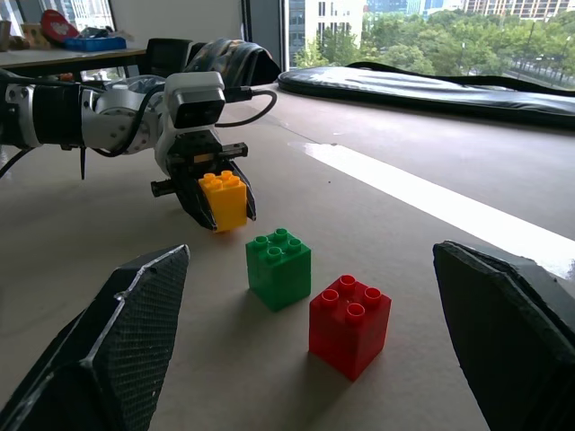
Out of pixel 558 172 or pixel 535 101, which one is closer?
pixel 558 172

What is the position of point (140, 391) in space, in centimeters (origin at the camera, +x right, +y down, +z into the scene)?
(-2.8, 3.5, 7.0)

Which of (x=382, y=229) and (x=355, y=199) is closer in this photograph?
(x=382, y=229)

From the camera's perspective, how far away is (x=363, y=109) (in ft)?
2.17

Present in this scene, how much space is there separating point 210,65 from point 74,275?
0.98 meters

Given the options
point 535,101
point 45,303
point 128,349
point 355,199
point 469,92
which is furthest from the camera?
point 469,92

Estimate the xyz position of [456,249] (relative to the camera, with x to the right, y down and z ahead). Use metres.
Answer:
(0.045, 0.009, 0.090)

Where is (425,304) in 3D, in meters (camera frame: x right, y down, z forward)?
(0.093, 0.059, 0.229)

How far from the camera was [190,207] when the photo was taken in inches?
11.82

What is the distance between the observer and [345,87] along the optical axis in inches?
28.53

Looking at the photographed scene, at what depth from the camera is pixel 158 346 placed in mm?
79

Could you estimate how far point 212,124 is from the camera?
1.110 ft

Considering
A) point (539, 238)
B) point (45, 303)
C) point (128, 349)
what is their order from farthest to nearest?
point (539, 238), point (45, 303), point (128, 349)

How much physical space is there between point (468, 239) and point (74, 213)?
36.1 cm

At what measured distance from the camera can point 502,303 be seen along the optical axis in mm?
68

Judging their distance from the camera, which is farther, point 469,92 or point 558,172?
point 469,92

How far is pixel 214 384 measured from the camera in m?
0.18

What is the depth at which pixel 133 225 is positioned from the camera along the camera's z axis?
0.33 m

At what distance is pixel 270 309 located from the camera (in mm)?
232

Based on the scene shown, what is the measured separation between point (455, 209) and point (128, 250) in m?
0.29

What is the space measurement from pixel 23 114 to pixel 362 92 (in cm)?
56.8

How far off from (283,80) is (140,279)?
2.684ft

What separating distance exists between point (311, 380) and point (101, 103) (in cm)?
32.6
